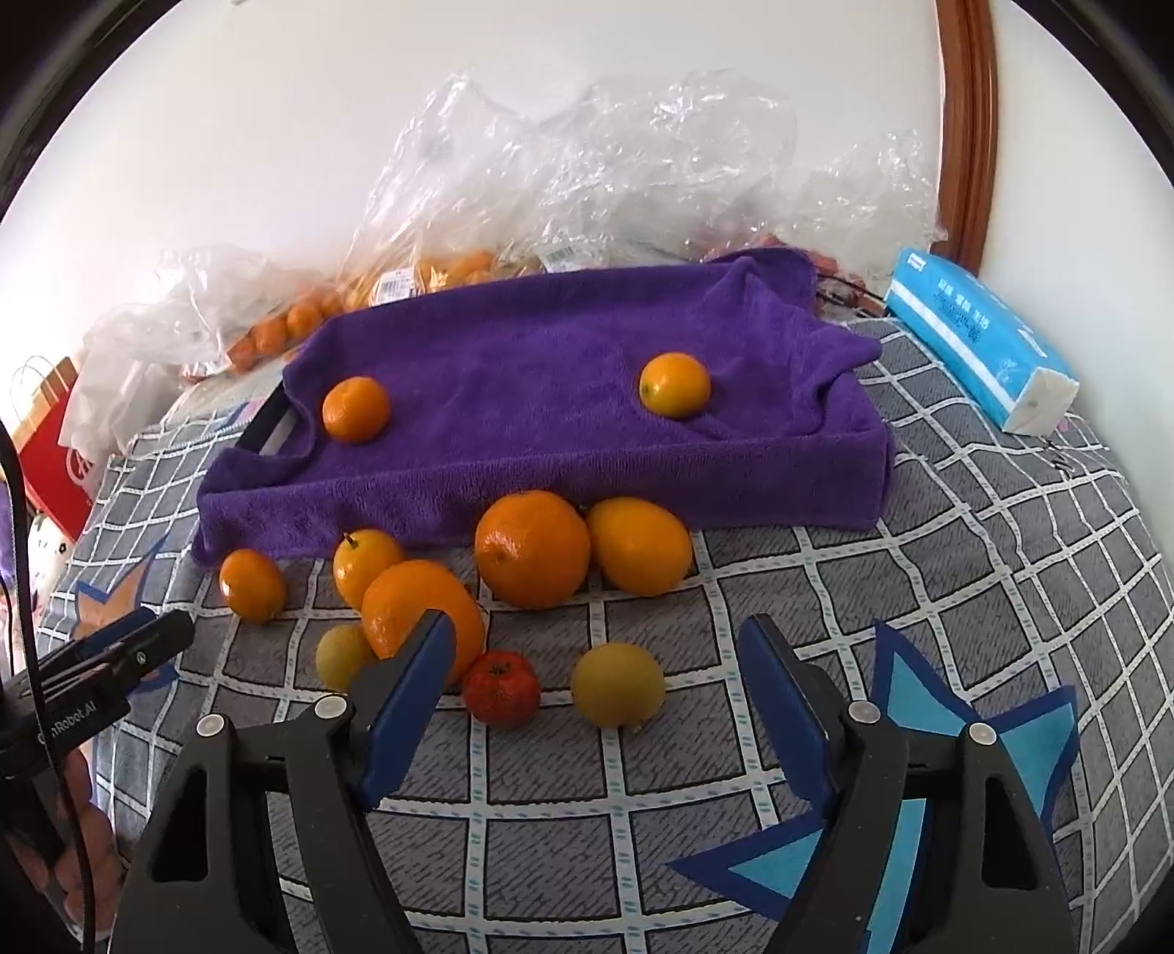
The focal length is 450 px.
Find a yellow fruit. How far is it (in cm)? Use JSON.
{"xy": [642, 548], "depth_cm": 14.8}
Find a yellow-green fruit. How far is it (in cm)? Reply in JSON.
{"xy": [617, 680], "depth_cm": 12.1}
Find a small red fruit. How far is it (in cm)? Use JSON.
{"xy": [499, 690], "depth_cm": 12.2}
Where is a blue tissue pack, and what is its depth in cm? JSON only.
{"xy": [968, 349], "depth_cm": 21.1}
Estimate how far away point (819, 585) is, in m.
0.156
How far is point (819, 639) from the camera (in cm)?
14.1
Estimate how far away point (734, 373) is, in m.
0.244
